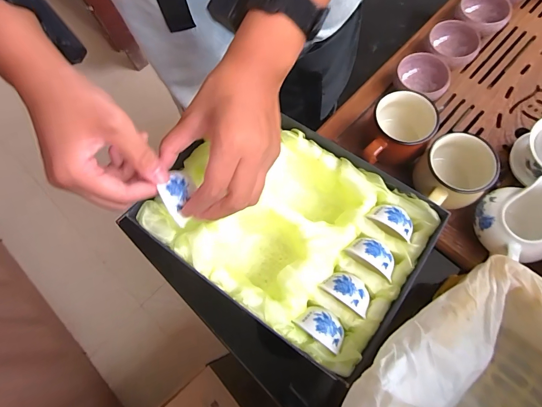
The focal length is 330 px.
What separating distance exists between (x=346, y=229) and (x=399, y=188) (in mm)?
65

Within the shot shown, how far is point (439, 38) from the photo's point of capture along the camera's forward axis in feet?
1.46

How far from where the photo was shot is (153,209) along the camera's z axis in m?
0.33

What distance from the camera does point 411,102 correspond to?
15.94 inches

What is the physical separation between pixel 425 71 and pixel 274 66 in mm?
265

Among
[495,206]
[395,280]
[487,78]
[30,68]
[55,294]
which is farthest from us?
[55,294]

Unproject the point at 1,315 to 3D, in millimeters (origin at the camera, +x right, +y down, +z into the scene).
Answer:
(-608, 254, 752)

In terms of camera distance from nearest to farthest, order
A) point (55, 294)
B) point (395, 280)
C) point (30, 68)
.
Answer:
1. point (30, 68)
2. point (395, 280)
3. point (55, 294)

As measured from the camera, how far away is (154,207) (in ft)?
1.09

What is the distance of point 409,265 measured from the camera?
29.8cm

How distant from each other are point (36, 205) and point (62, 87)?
52.60 inches

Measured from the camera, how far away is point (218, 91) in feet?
0.84

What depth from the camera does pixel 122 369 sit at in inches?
34.32

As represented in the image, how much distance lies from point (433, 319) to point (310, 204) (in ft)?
0.63

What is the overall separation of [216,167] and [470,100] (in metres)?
0.37

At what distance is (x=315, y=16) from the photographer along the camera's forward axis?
258 millimetres

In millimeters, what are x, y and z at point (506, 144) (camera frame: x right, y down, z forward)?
(290, -73, 409)

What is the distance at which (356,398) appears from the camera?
0.793ft

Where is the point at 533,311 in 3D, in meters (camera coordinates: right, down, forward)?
(0.214, 0.088, 0.272)

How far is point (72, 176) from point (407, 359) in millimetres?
271

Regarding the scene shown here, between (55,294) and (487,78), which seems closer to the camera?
(487,78)

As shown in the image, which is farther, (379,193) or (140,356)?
(140,356)

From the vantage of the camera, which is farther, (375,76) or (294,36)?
(375,76)
